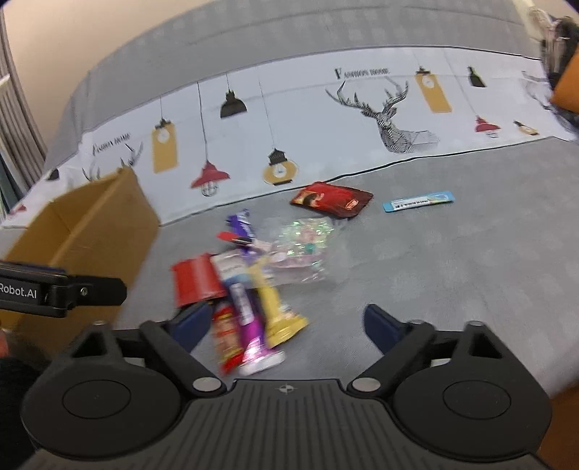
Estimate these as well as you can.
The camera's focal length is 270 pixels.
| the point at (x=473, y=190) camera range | 344 mm |
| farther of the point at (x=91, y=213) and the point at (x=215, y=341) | the point at (x=91, y=213) |
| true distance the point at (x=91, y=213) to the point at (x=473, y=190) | 563 mm |
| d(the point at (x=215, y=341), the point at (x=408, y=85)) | 616 mm |
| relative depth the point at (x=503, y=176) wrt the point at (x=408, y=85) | -139 mm |
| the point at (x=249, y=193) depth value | 473 mm |
